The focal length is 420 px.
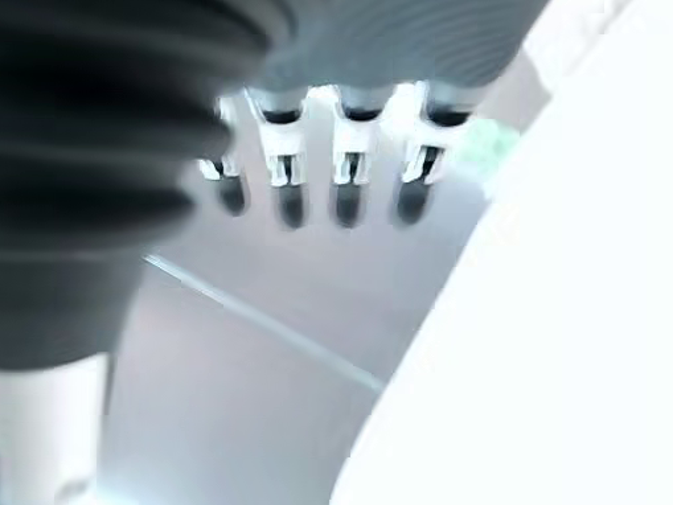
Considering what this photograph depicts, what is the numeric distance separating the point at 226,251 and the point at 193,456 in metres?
0.477

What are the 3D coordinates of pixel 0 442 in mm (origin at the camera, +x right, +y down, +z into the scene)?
(-83, 47, 91)

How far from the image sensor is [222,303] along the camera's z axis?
95.5cm

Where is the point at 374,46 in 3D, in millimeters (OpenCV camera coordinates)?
(8, -44, 95)

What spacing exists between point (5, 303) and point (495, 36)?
117 millimetres

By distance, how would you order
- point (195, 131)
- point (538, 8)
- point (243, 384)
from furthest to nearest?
point (243, 384) → point (538, 8) → point (195, 131)

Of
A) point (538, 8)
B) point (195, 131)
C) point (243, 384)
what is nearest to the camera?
point (195, 131)

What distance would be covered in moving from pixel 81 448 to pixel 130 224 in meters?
0.073

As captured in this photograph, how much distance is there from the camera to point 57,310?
83 millimetres

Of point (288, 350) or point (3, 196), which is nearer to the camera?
point (3, 196)

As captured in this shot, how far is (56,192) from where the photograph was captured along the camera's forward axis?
0.072m

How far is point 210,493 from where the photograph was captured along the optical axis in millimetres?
857

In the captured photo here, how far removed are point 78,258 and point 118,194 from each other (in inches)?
0.62

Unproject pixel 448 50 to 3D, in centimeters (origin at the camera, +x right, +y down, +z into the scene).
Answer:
(2.4, -4.4, 10.0)

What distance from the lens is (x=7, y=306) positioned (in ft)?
0.255

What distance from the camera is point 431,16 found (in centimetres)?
8.9

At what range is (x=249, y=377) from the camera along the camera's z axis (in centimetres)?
91.5

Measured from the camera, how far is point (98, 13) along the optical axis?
0.049m

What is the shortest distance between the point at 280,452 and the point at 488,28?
93.4 centimetres

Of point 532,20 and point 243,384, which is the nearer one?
point 532,20

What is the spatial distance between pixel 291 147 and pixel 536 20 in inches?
3.28

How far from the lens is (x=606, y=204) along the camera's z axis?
0.709 ft

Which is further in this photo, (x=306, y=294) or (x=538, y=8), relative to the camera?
(x=306, y=294)
